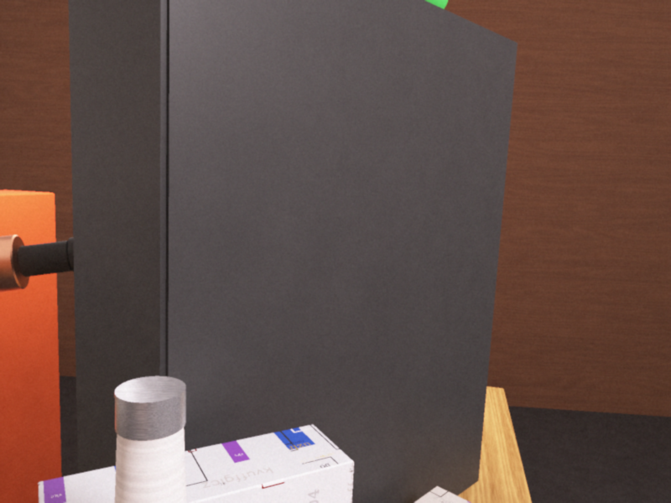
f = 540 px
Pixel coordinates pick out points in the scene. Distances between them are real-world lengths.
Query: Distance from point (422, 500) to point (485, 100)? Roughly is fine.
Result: Measured in 3D, the distance from point (485, 100) to point (422, 500) is 44 cm.
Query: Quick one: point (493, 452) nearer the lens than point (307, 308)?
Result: no
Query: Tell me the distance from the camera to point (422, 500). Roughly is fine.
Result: The depth of point (422, 500) is 57 cm.
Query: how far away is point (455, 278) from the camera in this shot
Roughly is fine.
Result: Relative to the camera, point (455, 278) sits at a depth of 62 cm.
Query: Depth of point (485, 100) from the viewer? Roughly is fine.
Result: The distance from the camera to point (485, 100) is 61 cm.
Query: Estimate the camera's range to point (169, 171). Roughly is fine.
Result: The camera sees point (169, 171) at a depth of 35 cm.
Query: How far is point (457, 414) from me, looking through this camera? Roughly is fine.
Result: Point (457, 414) is at a depth of 66 cm.
